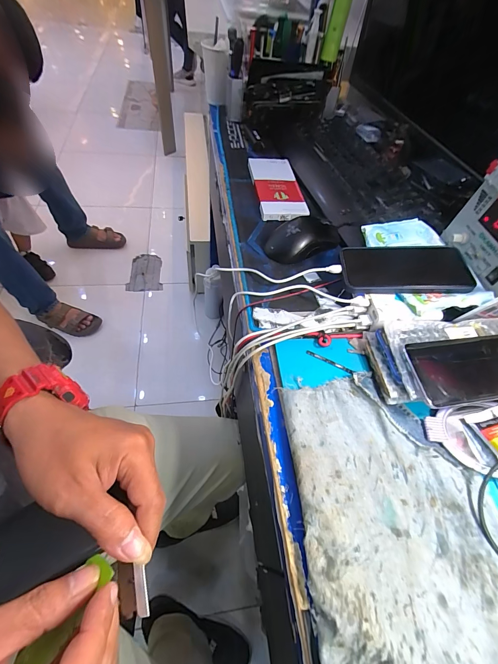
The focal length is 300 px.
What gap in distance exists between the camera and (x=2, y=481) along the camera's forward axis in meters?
0.29

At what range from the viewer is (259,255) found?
47.4 cm

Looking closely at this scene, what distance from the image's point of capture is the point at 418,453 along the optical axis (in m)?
0.31

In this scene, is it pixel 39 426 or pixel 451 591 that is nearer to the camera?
pixel 39 426

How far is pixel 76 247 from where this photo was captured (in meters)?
1.64

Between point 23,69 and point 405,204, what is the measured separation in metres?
1.16

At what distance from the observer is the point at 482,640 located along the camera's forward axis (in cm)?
23.1

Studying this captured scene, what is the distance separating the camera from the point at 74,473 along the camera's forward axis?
0.668 feet

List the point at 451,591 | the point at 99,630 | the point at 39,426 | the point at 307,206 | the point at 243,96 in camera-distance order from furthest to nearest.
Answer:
the point at 243,96, the point at 307,206, the point at 451,591, the point at 39,426, the point at 99,630

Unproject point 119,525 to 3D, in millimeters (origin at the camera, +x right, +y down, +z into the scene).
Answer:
(-83, 124, 195)

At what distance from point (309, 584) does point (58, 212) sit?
5.680 ft

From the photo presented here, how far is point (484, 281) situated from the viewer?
0.39 meters

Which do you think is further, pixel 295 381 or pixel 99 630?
pixel 295 381

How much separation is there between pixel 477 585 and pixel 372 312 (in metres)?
0.27

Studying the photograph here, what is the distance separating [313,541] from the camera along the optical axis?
0.25 m

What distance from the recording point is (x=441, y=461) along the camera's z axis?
0.30 meters

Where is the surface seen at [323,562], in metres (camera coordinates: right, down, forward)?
(0.061, 0.189, 0.249)

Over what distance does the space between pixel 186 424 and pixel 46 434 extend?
37.3cm

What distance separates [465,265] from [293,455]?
0.34 meters

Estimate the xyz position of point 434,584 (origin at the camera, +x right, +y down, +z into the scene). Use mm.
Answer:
(153, 209, 252)

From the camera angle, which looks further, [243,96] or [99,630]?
[243,96]

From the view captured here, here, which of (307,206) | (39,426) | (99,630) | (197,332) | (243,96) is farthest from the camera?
(197,332)

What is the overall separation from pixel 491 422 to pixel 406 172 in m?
0.55
